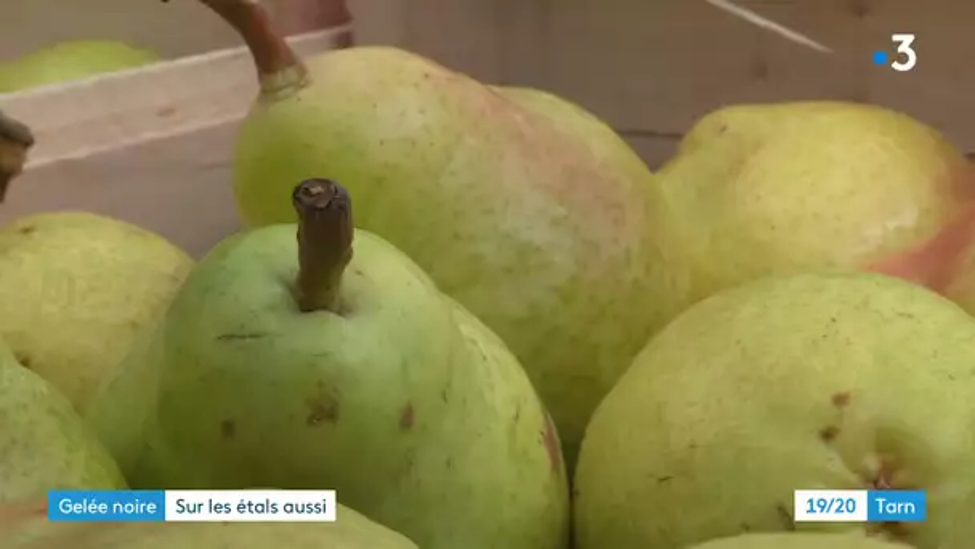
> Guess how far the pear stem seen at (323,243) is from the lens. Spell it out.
Thirteen inches
